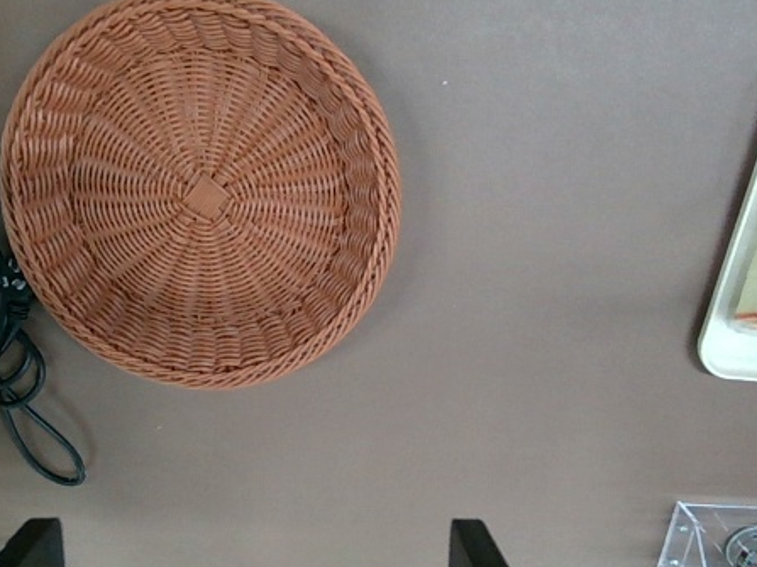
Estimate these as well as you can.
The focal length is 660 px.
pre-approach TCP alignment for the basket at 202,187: 2.7 in to the left and 3.8 in up
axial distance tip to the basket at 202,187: 14.3 in
